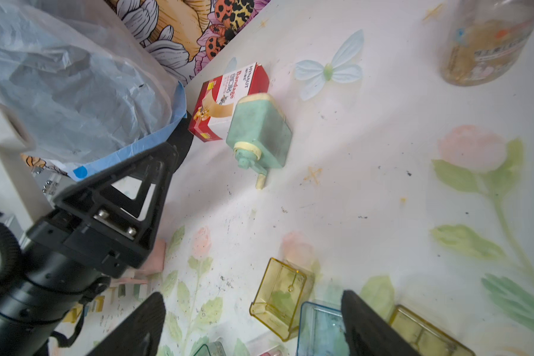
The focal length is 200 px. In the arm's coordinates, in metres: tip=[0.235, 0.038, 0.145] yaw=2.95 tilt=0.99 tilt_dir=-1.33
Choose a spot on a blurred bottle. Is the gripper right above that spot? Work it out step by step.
Blurred bottle: at (489, 40)
Spot straight below the gripper: (326, 288)
Error right in the picture ≈ 0.160 m
Error up in the picture ≈ 0.175 m
Picture right, in the arm's axes = (cos(yaw), sin(yaw)) = (cos(2.95), sin(2.95)) = (-0.982, 0.190)
Picture up, in the arm's axes = (-sin(yaw), cos(yaw)) = (-0.190, -0.982)
Move = error right * picture right + error up * picture up = 0.160 * (-0.982, 0.190) + 0.175 * (-0.190, -0.982) = (-0.190, -0.141) m
New position = tip + move = (0.235, 0.038) + (-0.190, -0.141) = (0.045, -0.103) m
Distance to move = sqrt((-0.190)^2 + (-0.141)^2) = 0.237 m
Lined up (within 0.02 m)? 0.237 >= 0.02, so no
